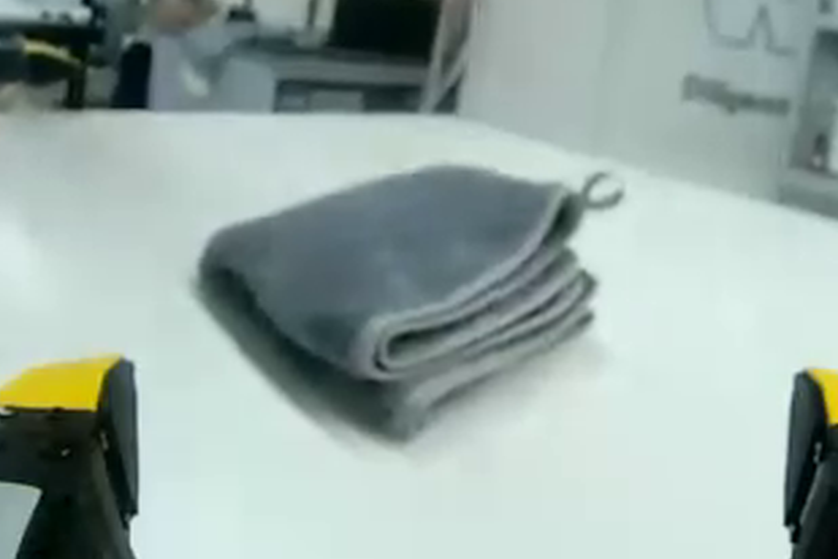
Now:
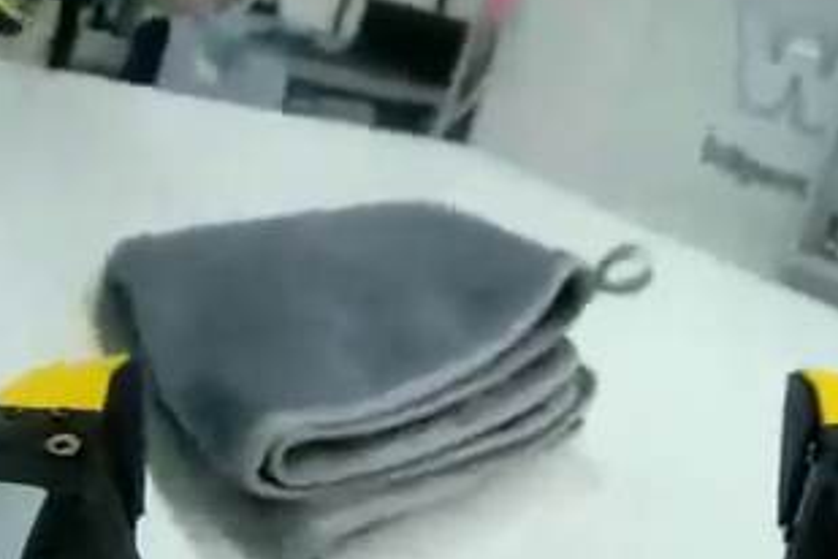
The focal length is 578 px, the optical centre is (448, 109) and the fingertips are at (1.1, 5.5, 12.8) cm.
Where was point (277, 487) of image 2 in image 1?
[383, 371]
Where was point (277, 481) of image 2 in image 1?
[384, 366]
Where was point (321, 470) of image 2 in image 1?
[412, 356]
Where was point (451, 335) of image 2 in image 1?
[480, 256]
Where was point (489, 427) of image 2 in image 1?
[521, 315]
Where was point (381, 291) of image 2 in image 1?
[420, 234]
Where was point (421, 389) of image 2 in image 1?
[468, 293]
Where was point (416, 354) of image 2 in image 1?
[458, 272]
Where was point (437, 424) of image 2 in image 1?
[484, 317]
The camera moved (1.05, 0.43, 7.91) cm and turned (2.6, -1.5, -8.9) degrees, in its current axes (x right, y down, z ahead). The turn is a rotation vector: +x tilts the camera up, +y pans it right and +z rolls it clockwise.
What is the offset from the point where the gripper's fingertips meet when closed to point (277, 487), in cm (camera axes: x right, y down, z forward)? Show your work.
In image 1: (383, 371)
Lens distortion: too large to triangulate
Depth by eye: about 13.2 cm
Right of the camera: about -4.9 cm
Down from the camera: about 10.7 cm
From the fingertips = (right, down, depth) - fingertips = (-4.9, 10.7, 13.2) - (1.1, 5.5, 12.8) = (-6.0, 5.2, 0.4) cm
Would the fingertips close on that exact spot? no
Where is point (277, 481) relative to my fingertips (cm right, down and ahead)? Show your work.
In image 1: (384, 366)
Lens distortion: too large to triangulate
Depth by eye: about 13.4 cm
Right of the camera: about -4.9 cm
Down from the camera: about 10.6 cm
From the fingertips = (right, down, depth) - fingertips = (-4.9, 10.6, 13.4) - (1.1, 5.5, 12.8) = (-6.0, 5.1, 0.6) cm
Would the fingertips close on that exact spot? no
